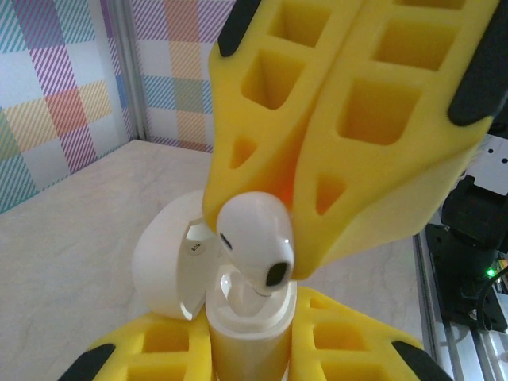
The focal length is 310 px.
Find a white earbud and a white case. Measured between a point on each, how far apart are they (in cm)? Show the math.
White earbud: pixel (255, 247), depth ≈ 5.0 cm
White case: pixel (247, 325), depth ≈ 6.2 cm
Offset across the image ≈ 1.8 cm
Depth offset = 6.2 − 5.0 = 1.2 cm
Straight-line distance = √(offset across the image² + depth offset²) = √(1.8² + 1.2²) = 2.2 cm
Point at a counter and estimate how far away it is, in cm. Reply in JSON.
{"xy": [72, 263], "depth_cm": 46.4}
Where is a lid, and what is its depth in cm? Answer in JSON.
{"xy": [163, 257], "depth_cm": 6.2}
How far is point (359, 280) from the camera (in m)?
0.444
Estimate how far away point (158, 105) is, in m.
0.879
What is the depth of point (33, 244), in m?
0.498
